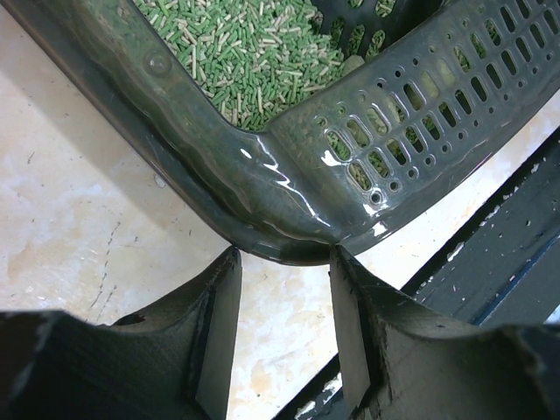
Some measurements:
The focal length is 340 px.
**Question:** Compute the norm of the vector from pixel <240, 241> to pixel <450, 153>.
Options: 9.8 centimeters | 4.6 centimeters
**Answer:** 9.8 centimeters

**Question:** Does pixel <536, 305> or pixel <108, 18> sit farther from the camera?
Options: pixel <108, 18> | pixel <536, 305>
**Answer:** pixel <536, 305>

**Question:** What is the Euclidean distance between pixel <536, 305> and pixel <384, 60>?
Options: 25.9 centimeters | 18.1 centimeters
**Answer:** 25.9 centimeters

